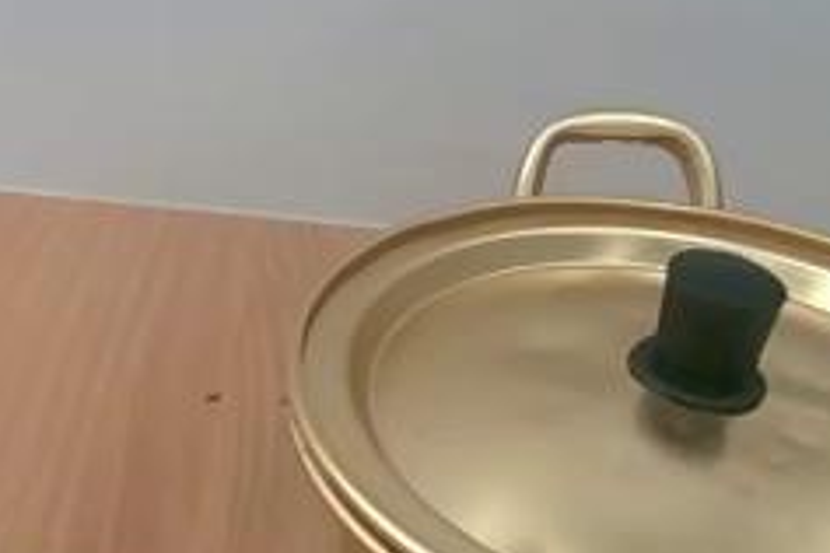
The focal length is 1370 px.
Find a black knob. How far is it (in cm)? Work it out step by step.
Location: (719, 299)
Opposite edges: (688, 403), (737, 256)
Apparent span = √((737 − 688)² + (403 − 256)²) = 155 px
True span ≈ 3.1 cm
Depth = focal length × true span ÷ apparent span = 1370 × 3.1 ÷ 155 = 27.4 cm
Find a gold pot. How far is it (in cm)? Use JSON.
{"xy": [726, 544], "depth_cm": 24.1}
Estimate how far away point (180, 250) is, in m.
0.477
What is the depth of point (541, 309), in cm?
31.1
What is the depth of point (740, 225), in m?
0.345
